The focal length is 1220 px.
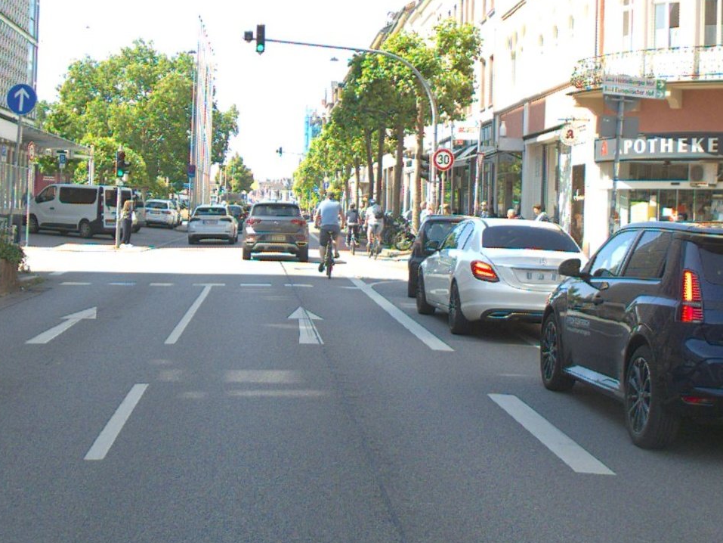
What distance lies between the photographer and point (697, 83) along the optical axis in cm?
3430

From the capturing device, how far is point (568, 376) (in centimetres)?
1077

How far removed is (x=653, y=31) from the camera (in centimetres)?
3640

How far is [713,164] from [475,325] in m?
21.0

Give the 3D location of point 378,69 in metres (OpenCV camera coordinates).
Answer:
(0.57, -6.64, 42.05)

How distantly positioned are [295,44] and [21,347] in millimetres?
25748

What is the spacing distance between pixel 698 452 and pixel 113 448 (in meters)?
3.82

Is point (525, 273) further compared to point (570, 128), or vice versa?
point (570, 128)

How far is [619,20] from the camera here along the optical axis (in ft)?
124

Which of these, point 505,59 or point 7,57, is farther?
point 7,57

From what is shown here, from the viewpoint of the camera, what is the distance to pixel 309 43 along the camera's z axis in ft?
123

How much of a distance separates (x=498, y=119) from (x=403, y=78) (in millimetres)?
10255

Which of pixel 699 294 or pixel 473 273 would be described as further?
pixel 473 273

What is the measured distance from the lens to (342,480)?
6.93m

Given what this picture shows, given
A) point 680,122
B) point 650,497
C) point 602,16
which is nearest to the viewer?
point 650,497

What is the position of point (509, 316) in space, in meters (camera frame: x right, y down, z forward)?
(1.75, 0.50, 14.68)

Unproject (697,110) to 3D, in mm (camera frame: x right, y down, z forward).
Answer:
(9550, -4397, 35128)

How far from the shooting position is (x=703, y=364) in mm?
7968

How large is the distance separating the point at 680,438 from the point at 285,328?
7.36 meters

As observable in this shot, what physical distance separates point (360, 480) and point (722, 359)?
8.50 ft

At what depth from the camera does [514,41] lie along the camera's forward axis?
51.9m

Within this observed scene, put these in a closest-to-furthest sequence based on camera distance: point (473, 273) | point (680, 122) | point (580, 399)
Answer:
point (580, 399) < point (473, 273) < point (680, 122)

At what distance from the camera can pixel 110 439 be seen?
7.94 metres
